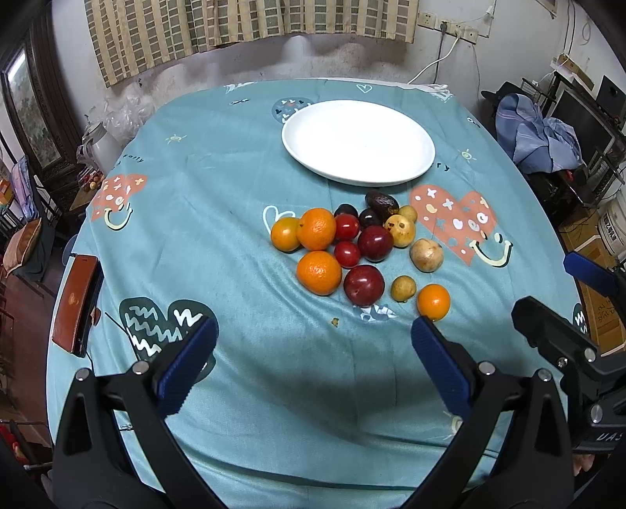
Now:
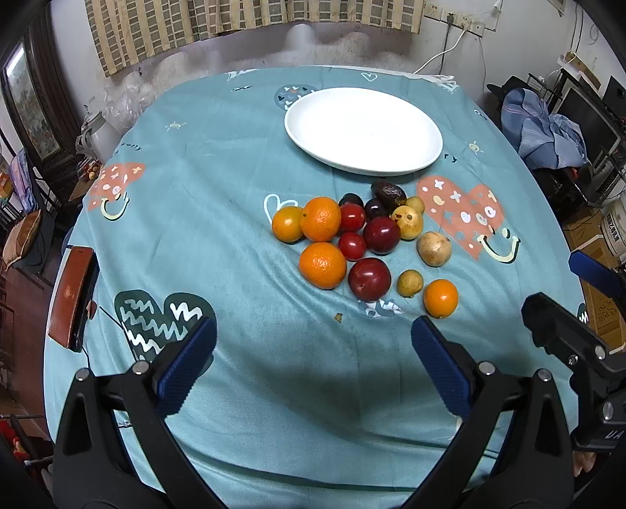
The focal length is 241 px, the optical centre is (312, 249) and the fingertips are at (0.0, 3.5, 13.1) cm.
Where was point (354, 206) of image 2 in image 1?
[349, 216]
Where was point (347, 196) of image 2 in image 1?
[342, 206]
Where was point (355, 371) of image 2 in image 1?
[351, 374]
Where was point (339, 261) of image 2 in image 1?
[335, 269]
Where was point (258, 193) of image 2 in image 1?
[256, 205]
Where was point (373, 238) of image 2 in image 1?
[366, 246]
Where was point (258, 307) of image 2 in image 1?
[257, 313]
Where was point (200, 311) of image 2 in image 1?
[202, 317]
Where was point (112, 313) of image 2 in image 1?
[117, 319]
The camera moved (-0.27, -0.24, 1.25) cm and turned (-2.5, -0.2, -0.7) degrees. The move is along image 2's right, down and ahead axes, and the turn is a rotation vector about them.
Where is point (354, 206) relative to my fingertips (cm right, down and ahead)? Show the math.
Same point in image 1: (349, 216)
Lens distortion: small
Without the rotation = (349, 216) rotated by (2.5, 0.2, 0.7) degrees = (351, 206)
Parallax in x = 351 - 354 = -3 px, too small to triangulate
Depth by eye ≈ 24.4 cm
Right of the camera = (x - centre x) * depth / focal length = (354 - 312) * 24.4 / 241 = 4.3 cm
Down from the camera = (y - centre y) * depth / focal length = (206 - 249) * 24.4 / 241 = -4.4 cm
From the fingertips = (right, down, depth) - fingertips = (4.3, -4.4, 24.4) - (0.0, 3.5, 13.1) = (4.3, -7.9, 11.3) cm
Between the fingers? no
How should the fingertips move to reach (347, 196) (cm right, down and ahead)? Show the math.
Same point in image 1: (342, 206)
Lens distortion: small
Without the rotation = (342, 206) rotated by (2.5, 0.2, 0.7) degrees = (344, 195)
Parallax in x = 344 - 347 = -3 px, too small to triangulate
Depth by eye ≈ 27.0 cm
Right of the camera = (x - centre x) * depth / focal length = (347 - 312) * 27.0 / 241 = 3.9 cm
Down from the camera = (y - centre y) * depth / focal length = (196 - 249) * 27.0 / 241 = -5.9 cm
From the fingertips = (right, down, depth) - fingertips = (3.9, -5.9, 27.0) - (0.0, 3.5, 13.1) = (3.9, -9.4, 13.9) cm
Between the fingers? no
